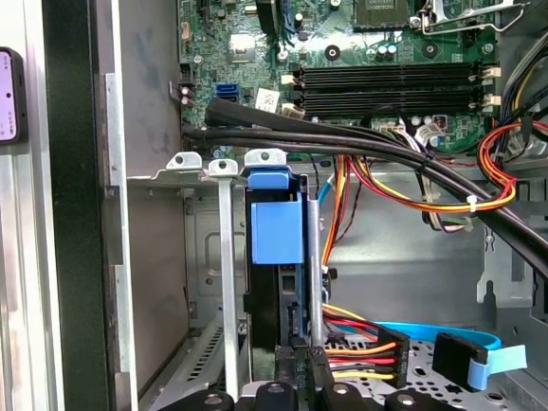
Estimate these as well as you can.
i need the depth for pixel column 68, row 51
I need it in inches. A rough figure will do. 6
Estimate the real-world distance between pixel column 497, row 74 and pixel column 29, row 22. I need it in inches. A rough figure will do. 15
How far back from the lens is pixel column 118, row 260? I need it in inches. A rough figure will do. 6
What's the distance to pixel column 497, row 74 from the camera position? I need it in inches. A rough figure will do. 10
Need depth of pixel column 168, row 92 from the camera. I need it in inches. A rough figure will do. 11
Checking: how far is pixel column 13, row 160 from my camera right now? I need it in inches. A rough figure will do. 13
